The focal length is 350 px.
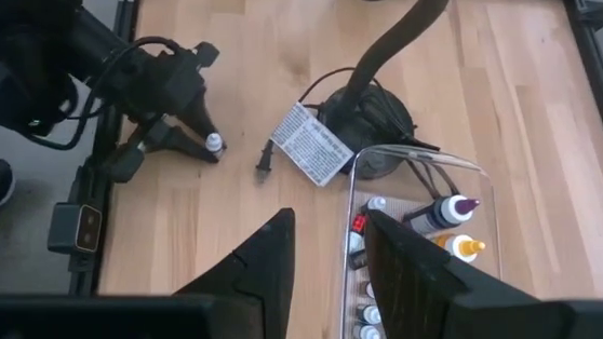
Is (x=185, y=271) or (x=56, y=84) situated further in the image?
(x=185, y=271)

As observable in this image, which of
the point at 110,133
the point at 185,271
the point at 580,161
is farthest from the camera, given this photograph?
the point at 580,161

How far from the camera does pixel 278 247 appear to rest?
7.8 centimetres

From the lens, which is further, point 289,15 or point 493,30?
point 493,30

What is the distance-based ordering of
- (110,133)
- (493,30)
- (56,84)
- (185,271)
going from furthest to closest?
1. (493,30)
2. (110,133)
3. (185,271)
4. (56,84)

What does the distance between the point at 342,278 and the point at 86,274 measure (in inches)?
10.94

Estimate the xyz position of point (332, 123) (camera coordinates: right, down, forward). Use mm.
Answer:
(39, -59, 451)

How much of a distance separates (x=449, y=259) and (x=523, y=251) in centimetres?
48.3

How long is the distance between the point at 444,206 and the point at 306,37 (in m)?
0.312

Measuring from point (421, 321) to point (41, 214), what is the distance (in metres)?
1.385

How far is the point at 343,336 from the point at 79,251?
0.287m

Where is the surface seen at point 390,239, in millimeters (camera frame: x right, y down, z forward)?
(21, 16, 83)

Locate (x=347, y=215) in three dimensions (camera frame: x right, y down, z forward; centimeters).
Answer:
(5.7, 5.7, 43.7)

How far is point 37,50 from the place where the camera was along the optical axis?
10.66 inches

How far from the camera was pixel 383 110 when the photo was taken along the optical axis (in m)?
0.438

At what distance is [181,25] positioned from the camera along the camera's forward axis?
0.487 m

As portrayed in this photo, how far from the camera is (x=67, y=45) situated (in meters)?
0.299

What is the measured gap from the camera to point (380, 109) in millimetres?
439

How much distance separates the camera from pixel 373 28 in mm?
544

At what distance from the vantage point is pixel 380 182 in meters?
0.461

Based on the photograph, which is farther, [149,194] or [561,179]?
[561,179]

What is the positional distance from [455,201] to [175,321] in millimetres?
368

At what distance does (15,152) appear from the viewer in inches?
46.07
